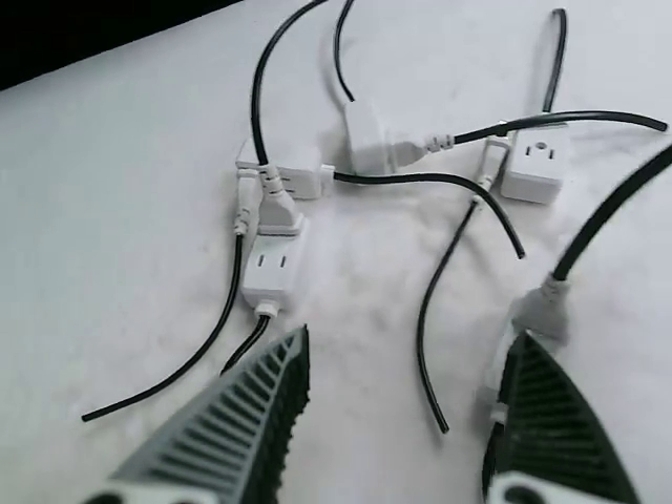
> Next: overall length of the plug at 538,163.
I'd say 3.7cm.
